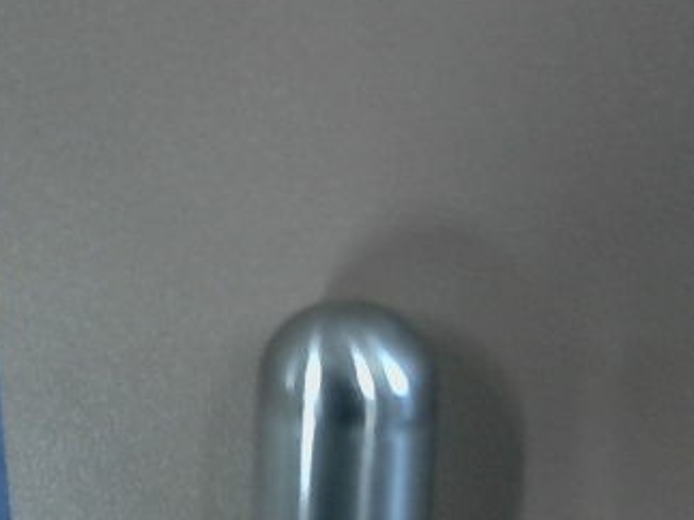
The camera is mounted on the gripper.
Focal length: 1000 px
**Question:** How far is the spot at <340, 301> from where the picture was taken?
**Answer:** approximately 14.4 centimeters

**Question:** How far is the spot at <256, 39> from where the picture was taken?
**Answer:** approximately 13.7 centimeters

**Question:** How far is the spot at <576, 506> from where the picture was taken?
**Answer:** approximately 14.7 centimeters

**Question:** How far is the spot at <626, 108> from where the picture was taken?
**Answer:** approximately 13.2 centimeters

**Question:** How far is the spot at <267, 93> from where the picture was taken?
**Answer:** approximately 13.9 centimeters

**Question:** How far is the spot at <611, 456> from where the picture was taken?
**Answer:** approximately 14.4 centimeters

